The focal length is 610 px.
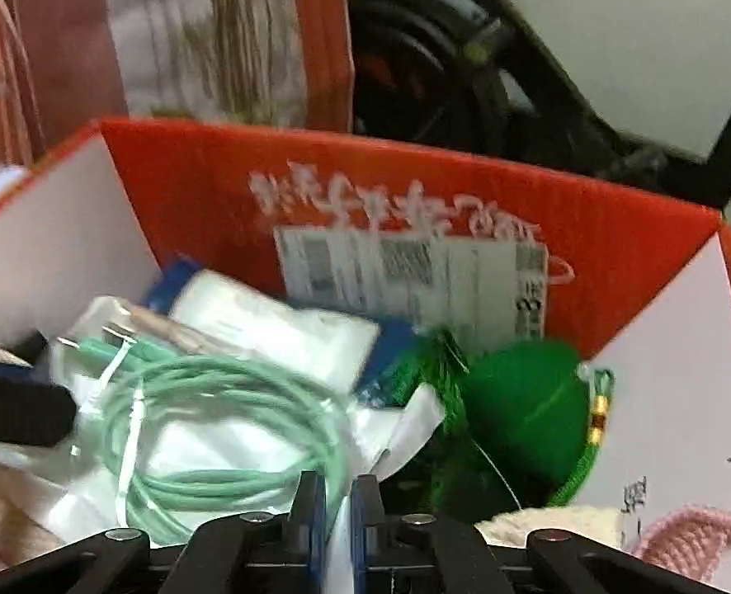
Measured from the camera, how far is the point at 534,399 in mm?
228

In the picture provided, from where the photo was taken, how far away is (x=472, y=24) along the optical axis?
87.0 centimetres

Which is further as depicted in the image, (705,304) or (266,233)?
(266,233)

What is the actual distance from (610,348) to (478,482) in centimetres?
9.2

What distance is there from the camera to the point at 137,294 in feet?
1.059

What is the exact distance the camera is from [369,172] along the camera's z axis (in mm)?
262

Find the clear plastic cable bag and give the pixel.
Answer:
(234, 421)

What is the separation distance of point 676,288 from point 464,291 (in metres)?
0.096

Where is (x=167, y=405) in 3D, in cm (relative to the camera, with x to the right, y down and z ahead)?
(-6.2, 3.4, 18.6)

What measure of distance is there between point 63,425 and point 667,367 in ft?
0.682

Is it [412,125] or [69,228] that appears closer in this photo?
[69,228]

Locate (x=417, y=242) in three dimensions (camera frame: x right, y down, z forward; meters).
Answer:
(0.023, -0.024, 0.275)

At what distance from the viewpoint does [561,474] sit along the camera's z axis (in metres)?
0.221

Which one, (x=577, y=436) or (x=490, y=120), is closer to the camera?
(x=577, y=436)

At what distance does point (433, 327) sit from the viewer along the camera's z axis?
11.67 inches

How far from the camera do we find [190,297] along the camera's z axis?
0.279 m

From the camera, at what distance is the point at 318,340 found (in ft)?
0.870

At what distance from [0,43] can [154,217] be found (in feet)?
1.250
